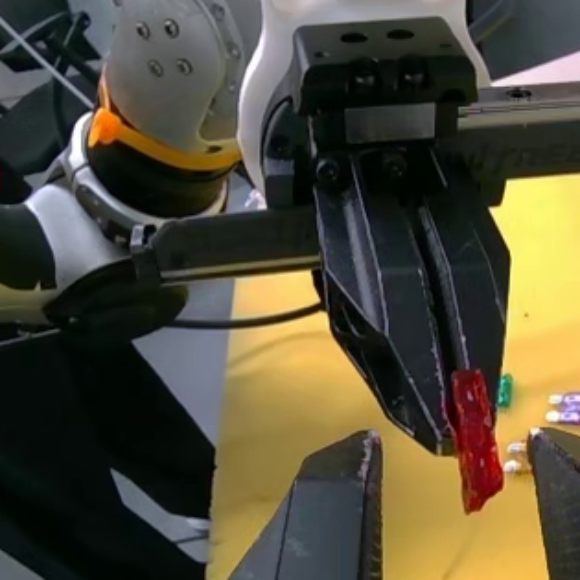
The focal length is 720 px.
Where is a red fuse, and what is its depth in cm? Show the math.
Pixel: (479, 464)
Endpoints: (466, 371), (485, 503)
Span in pixels = √((485 - 466)² + (503 - 371)²) = 133 px
Real span ≈ 2.0 cm
Distance = focal length · real span / span in pixels = 720 · 2.0 / 133 = 10.8 cm
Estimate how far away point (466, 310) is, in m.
0.120
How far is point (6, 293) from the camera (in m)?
0.301
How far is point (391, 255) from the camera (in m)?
0.129
